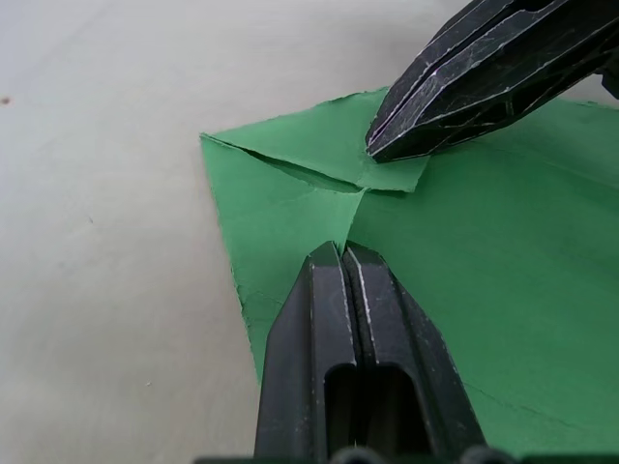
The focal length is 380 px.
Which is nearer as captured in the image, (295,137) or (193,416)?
(193,416)

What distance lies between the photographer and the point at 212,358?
0.092m

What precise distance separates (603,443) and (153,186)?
0.442 feet

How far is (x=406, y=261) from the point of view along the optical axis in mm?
102

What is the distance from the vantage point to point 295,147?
0.406 feet

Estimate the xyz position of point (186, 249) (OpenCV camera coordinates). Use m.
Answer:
(-0.036, 0.005, 0.109)

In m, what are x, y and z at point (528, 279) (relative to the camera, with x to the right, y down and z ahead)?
(0.057, 0.013, 0.099)

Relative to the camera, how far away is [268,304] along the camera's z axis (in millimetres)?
93

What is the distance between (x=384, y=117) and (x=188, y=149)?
6.7 centimetres

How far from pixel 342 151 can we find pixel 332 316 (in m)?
0.071

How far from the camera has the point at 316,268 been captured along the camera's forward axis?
0.073 meters

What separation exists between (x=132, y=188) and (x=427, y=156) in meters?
0.095

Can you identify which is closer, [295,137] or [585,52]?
[585,52]

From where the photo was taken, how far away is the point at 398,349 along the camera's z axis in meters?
0.060

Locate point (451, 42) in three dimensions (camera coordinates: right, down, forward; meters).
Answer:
(0.038, -0.051, 0.101)

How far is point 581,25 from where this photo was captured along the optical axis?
0.281ft

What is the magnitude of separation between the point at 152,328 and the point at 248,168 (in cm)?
5.5

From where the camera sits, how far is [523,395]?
0.085 m

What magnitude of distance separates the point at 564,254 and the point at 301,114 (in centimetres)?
9.3

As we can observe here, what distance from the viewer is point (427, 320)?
0.230ft
